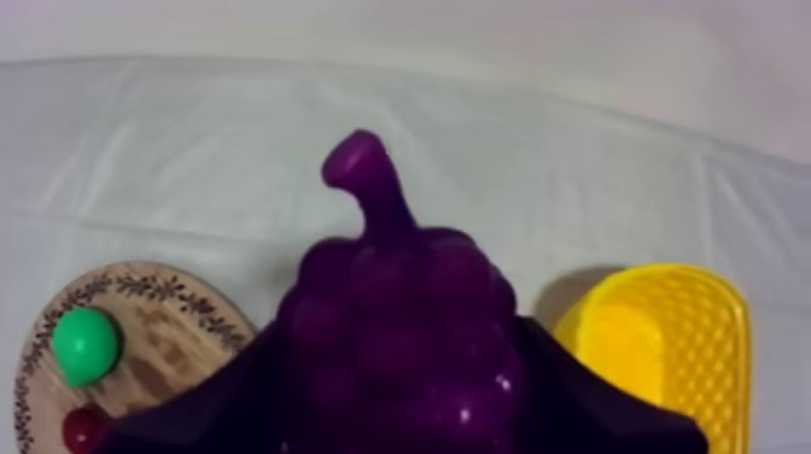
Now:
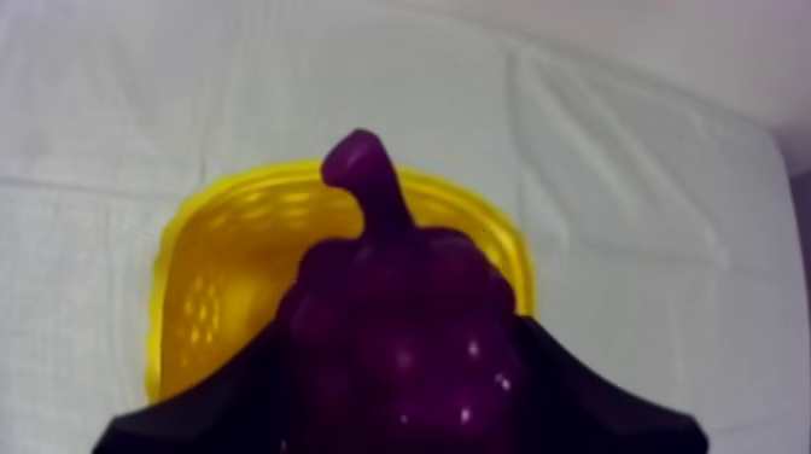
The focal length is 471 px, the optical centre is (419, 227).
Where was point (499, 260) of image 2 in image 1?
[733, 322]
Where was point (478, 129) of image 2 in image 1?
[693, 223]
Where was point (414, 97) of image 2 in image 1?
[654, 199]
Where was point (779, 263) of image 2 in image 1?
out of view
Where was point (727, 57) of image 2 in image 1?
out of view
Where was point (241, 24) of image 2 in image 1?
[530, 135]
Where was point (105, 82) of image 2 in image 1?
[427, 177]
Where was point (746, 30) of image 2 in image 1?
out of view
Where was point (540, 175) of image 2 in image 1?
[730, 255]
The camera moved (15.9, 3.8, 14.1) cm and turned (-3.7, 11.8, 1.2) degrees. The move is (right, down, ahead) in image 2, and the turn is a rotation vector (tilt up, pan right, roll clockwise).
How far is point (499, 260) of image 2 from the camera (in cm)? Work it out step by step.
In image 1: (733, 322)
Lens distortion: too large to triangulate
Depth by eye ≈ 25.2 cm
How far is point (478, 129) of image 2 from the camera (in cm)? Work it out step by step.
In image 1: (693, 223)
Lens distortion: too large to triangulate
Depth by eye ≈ 37.1 cm
